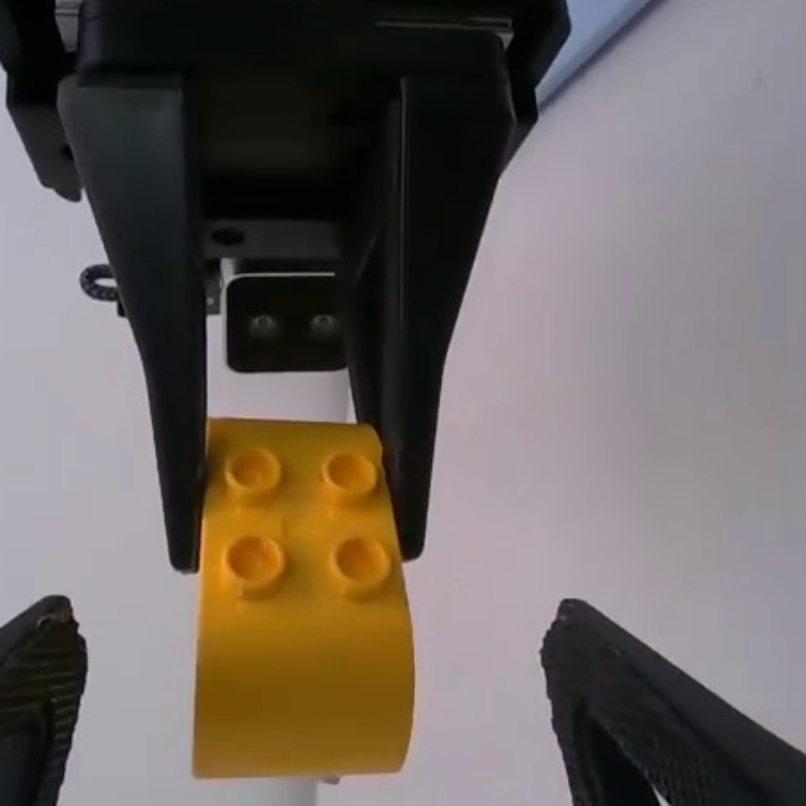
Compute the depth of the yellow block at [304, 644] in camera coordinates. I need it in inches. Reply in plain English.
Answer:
Relative to the camera, the yellow block at [304, 644] sits at a depth of 3.7 inches.
